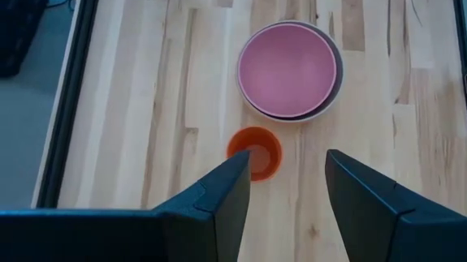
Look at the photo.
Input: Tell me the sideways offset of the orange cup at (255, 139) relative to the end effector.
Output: Left 2.2 cm.
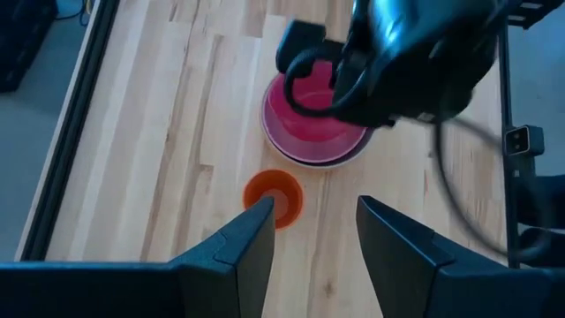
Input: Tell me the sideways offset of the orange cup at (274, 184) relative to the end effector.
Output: Left 2.7 cm.
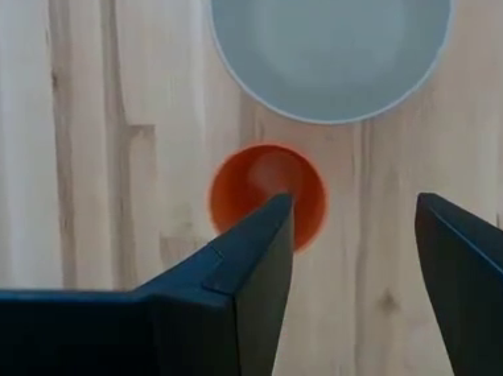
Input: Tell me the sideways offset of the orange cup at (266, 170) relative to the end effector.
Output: Left 5.0 cm.
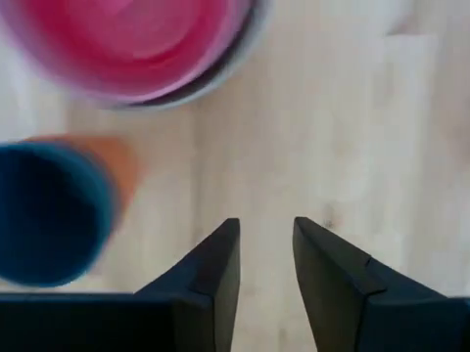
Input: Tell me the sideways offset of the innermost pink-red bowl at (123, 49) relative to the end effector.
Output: Left 9.1 cm.
